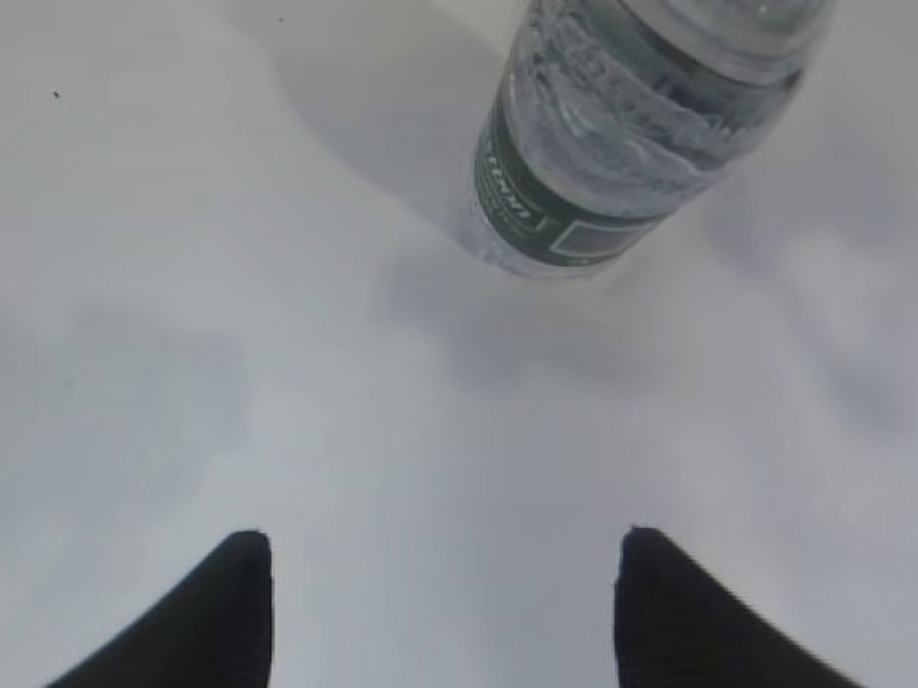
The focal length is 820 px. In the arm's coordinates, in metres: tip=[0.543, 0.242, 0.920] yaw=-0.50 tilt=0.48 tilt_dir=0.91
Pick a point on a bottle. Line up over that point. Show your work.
Bottle: at (632, 100)
Where the gripper would land: (401, 520)
Gap right in the picture ≈ 0.036 m
Gap up in the picture ≈ 0.086 m
Picture right, in the arm's axes = (cos(yaw), sin(yaw)) = (cos(-0.50), sin(-0.50)) = (0.878, -0.479)
Picture up, in the arm's axes = (-sin(yaw), cos(yaw)) = (0.479, 0.878)
Move = gap right × picture right + gap up × picture up = 0.036 × (0.878, -0.479) + 0.086 × (0.479, 0.878) = (0.073, 0.058) m
New position = tip + move = (0.543, 0.242) + (0.073, 0.058) = (0.616, 0.300) m
Length of the move = √(0.073² + 0.058²) = 0.093 m
Already lined up (within 0.02 m)? 0.093 ≥ 0.02, so no
